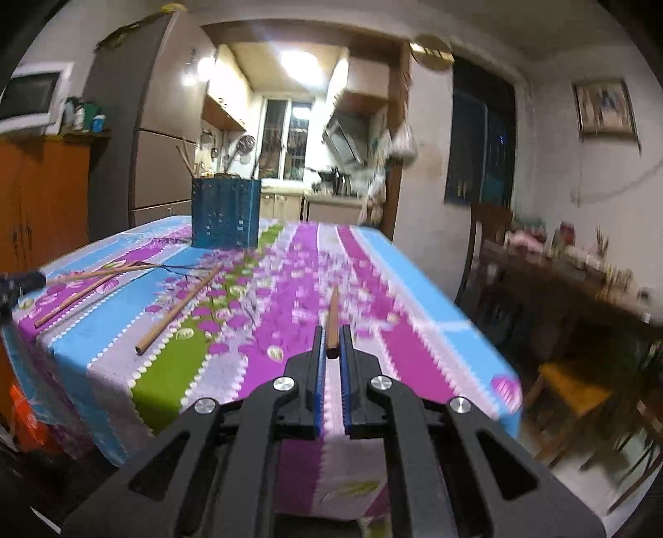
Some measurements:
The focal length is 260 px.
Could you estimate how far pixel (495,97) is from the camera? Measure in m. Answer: 1.501 m.
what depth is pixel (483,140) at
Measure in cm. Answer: 162.4 cm.
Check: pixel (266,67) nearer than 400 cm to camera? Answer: Yep.
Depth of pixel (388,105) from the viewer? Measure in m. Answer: 1.748 m.
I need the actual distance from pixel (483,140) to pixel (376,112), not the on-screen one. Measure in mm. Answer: 1012 mm.
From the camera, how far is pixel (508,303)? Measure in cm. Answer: 155.5 cm.
